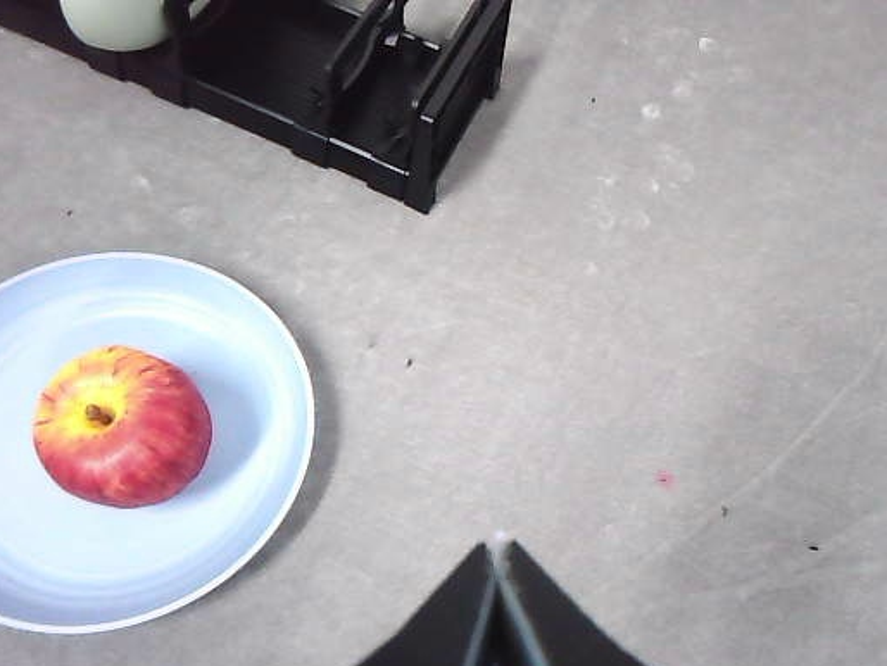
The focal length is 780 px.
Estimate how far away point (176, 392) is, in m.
0.351
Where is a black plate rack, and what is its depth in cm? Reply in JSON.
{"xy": [373, 102], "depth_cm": 50.2}
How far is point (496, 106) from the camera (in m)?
0.529
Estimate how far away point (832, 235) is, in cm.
52.2
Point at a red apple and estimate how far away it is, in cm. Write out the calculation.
Pixel: (119, 418)
Edge pixels: (98, 503), (147, 354)
Size in pixels = √((147 − 98)² + (503 − 354)²) = 157 px
Real size ≈ 6.9 cm
Distance from the camera = focal length × real size / size in pixels = 780 × 6.9 / 157 = 34.3 cm
